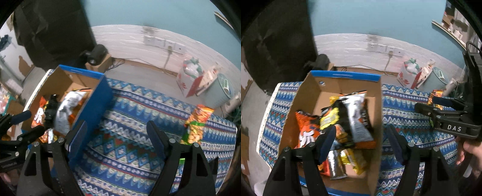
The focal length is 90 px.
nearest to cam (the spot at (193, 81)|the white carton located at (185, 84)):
The spot at (193, 81)
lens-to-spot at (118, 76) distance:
33.9 in
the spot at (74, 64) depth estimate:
29.6 in
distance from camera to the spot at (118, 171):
7.8 in
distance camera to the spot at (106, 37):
29.4 in
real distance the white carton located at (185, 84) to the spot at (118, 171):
26.4 in
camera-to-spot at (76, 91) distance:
9.4 in
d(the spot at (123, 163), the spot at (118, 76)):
29.7 in
